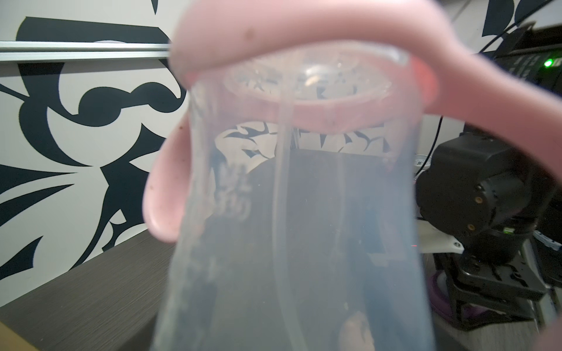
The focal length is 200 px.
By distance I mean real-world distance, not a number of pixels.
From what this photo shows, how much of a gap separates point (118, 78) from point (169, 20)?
0.18 m

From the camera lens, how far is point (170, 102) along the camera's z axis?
22.30 inches

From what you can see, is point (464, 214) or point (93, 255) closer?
point (464, 214)

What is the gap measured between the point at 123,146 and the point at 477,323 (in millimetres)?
718

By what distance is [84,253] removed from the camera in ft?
1.50

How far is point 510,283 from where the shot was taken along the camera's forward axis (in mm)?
180

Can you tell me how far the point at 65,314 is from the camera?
0.33 meters

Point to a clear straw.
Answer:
(283, 212)

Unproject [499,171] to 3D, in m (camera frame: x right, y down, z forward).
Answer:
(0.159, 0.002, 0.146)

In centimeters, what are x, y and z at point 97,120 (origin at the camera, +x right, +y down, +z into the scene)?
(-43.9, -10.5, 45.4)

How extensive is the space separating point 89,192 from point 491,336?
29.42 inches

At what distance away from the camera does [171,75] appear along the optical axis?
0.56 metres

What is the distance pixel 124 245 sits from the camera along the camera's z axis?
0.48 m

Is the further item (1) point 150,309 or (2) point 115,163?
(2) point 115,163

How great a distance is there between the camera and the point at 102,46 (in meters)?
0.42

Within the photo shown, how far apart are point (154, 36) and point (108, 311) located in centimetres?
54.3

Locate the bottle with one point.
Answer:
(304, 227)

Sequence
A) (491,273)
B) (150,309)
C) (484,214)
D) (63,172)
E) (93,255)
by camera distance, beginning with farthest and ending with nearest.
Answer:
(93,255)
(63,172)
(150,309)
(491,273)
(484,214)

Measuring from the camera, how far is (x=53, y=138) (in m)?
0.41
